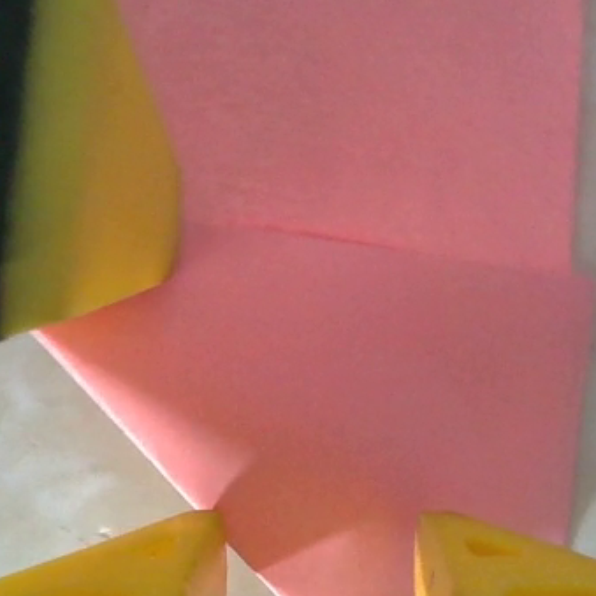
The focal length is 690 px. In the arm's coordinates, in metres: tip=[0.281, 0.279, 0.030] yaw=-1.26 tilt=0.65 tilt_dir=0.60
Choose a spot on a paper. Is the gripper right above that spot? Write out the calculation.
Paper: pixel (389, 348)
Spot straight below the gripper: (344, 525)
Offset right in the image ≈ 0.007 m
Offset up in the image ≈ 0.028 m
Image right, in the arm's axes = (cos(yaw), sin(yaw)) = (cos(-1.26), sin(-1.26)) = (0.306, -0.952)
Image up, in the arm's axes = (-sin(yaw), cos(yaw)) = (0.952, 0.306)
Move = offset right × image right + offset up × image up = 0.007 × (0.306, -0.952) + 0.028 × (0.952, 0.306) = (0.029, 0.002) m
Goal = tip + move = (0.281, 0.279) + (0.029, 0.002) = (0.310, 0.281) m
Distance to move = √(0.029² + 0.002²) = 0.029 m
Lined up (within 0.02 m)? 0.029 ≥ 0.02, so no
